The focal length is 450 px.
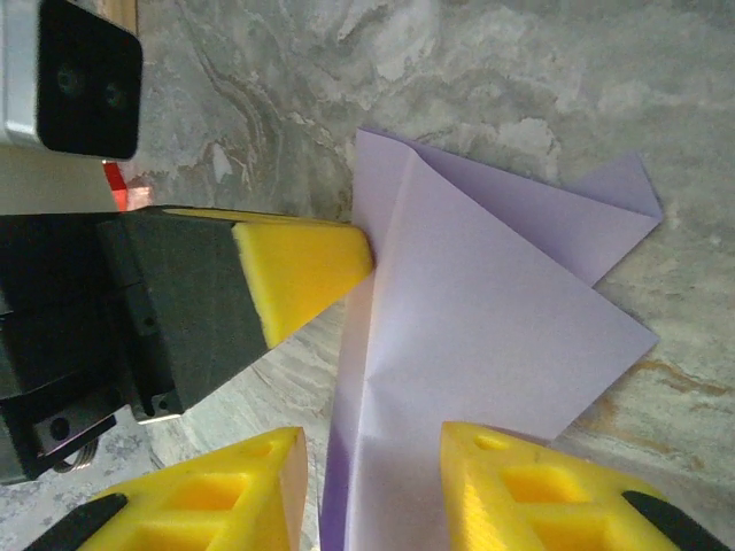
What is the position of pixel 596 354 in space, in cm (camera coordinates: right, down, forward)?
(4.6, 1.6, 9.0)

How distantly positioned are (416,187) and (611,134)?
0.049m

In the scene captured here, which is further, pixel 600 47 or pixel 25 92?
pixel 25 92

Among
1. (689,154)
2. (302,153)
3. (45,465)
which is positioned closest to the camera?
(689,154)

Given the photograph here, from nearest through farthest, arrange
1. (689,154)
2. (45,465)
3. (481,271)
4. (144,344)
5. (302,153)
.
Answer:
(689,154) < (481,271) < (45,465) < (144,344) < (302,153)

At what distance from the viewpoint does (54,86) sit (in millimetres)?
128

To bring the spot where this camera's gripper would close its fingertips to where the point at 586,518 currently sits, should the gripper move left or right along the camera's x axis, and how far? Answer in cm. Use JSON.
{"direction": "right", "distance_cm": 2.7}

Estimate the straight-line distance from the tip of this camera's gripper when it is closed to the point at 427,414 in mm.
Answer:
25

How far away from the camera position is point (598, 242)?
86mm

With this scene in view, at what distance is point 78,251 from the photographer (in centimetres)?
12.6

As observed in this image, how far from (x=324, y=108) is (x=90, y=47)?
0.074 m

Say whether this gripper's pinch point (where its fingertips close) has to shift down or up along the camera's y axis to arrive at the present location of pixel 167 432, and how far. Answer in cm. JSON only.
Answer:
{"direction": "down", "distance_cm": 15.1}

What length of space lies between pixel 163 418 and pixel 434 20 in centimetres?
13.5

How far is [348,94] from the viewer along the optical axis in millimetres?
133

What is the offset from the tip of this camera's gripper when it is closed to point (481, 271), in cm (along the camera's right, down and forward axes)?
(2.3, -3.6, 0.2)

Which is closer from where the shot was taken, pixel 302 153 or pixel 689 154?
pixel 689 154

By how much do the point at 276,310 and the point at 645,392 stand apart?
8.6cm

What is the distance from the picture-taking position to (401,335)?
115 millimetres

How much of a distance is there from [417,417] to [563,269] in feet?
0.175

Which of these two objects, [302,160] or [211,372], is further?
[302,160]

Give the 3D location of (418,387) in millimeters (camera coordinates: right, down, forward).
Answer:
(13, 28, 113)

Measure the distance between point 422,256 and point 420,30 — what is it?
0.054 m

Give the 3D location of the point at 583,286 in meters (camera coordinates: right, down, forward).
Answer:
(0.043, 0.002, 0.090)

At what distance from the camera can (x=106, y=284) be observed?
13.2 centimetres

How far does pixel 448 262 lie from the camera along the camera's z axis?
0.102m

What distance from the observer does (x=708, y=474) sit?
81 millimetres

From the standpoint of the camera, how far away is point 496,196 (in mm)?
101
